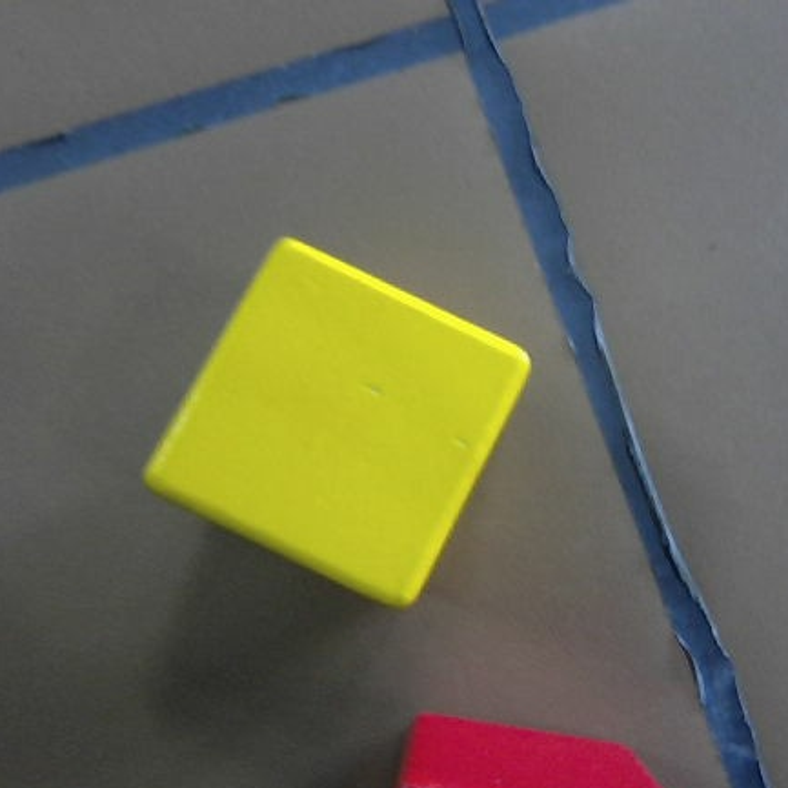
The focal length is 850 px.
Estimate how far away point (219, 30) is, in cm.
20.0
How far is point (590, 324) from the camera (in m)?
0.197
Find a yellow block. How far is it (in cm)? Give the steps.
Pixel: (332, 435)
Edges: (210, 356), (472, 487)
Apparent size = √((472 - 210)² + (487 - 356)²) = 293 px
Real size ≈ 4.9 cm
Distance = focal length · real size / apparent size = 850 · 4.9 / 293 = 14.2 cm
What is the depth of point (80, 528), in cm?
18.7
